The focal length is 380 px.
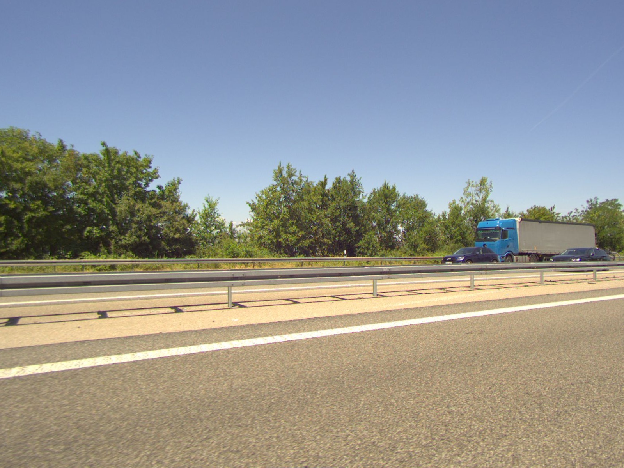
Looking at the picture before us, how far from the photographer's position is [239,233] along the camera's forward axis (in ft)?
122

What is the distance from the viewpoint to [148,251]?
90.4 feet

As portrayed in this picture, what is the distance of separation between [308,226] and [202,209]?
10086 mm

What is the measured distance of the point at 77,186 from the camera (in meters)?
25.9

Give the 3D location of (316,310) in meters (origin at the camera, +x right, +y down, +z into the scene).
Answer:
(0.09, 1.44, 7.51)

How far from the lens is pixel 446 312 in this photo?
7497mm

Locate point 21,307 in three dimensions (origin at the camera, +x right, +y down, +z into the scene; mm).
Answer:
(-5522, 1350, 7214)

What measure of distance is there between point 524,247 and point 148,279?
113 feet

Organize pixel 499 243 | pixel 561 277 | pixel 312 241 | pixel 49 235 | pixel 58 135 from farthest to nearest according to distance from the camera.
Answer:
1. pixel 312 241
2. pixel 499 243
3. pixel 58 135
4. pixel 49 235
5. pixel 561 277

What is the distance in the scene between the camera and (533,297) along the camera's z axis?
32.1 ft

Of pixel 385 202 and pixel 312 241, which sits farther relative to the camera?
pixel 385 202

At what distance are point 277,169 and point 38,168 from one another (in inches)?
699

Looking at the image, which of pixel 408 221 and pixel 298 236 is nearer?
pixel 298 236

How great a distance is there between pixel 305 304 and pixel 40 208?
22.8 meters

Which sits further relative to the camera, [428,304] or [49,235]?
[49,235]

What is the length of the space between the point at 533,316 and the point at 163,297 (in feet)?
25.4

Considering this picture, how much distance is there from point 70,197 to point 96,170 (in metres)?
2.44

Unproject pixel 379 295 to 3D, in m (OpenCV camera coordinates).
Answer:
(1.67, 1.47, 9.56)

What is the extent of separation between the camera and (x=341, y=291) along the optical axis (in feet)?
33.4

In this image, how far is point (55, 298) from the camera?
8.44 meters

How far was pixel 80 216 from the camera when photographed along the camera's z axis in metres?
26.8

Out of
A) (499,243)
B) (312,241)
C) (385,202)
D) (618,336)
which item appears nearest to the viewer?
(618,336)

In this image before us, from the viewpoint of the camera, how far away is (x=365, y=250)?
37362mm
